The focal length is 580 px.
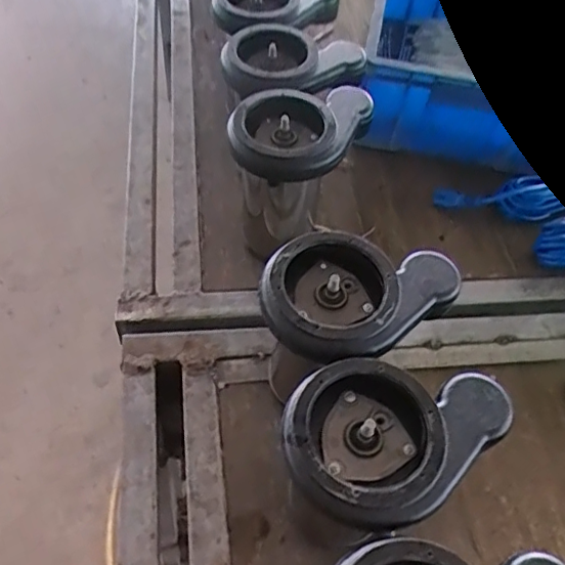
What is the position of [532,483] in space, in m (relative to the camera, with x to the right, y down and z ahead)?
(0.257, 0.206, 0.592)

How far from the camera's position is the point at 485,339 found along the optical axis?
697 mm

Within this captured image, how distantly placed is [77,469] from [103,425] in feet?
0.375

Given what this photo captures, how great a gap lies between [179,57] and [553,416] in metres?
0.829

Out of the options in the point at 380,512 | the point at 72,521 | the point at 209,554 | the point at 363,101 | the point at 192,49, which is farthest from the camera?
the point at 72,521

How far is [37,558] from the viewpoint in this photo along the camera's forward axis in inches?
49.16

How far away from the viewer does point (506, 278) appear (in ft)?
2.503

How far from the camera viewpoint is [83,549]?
1.274 m

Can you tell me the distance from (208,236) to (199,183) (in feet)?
0.348

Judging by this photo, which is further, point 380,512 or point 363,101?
point 363,101

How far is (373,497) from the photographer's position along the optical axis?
0.381m

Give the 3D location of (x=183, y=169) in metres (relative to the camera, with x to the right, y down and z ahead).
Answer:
(-0.144, -0.165, 0.841)

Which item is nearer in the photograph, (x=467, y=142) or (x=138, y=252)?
(x=138, y=252)

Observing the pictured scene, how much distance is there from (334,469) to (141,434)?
0.828 ft

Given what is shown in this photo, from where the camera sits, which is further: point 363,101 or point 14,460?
point 14,460

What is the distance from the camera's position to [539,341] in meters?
0.706

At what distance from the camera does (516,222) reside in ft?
2.695

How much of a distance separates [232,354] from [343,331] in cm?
21.6

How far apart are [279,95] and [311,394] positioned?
1.173 ft

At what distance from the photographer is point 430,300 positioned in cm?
49.2

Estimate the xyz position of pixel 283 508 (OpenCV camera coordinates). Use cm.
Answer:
(0.0, 21.7, 55.5)

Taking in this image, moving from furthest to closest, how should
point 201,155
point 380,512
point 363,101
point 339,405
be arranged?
1. point 201,155
2. point 363,101
3. point 339,405
4. point 380,512

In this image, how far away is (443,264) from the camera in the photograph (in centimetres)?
51.2
